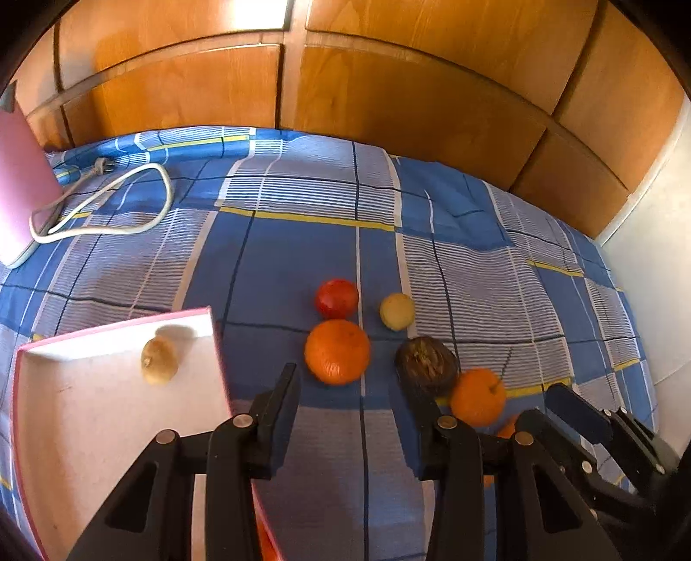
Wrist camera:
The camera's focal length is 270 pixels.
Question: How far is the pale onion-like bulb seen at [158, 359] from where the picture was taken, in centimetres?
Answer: 12.2 cm

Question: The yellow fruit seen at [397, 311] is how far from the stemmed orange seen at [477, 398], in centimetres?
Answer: 8.0 cm

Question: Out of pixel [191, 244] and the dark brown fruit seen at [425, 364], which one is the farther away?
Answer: pixel [191, 244]

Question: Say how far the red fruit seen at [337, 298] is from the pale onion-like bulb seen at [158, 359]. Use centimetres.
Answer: 11.9 cm

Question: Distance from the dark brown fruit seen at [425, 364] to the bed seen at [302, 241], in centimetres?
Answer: 13.7 cm

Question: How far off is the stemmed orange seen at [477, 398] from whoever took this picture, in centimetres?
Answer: 14.4 cm

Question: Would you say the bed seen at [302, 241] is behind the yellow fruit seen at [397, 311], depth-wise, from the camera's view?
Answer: yes

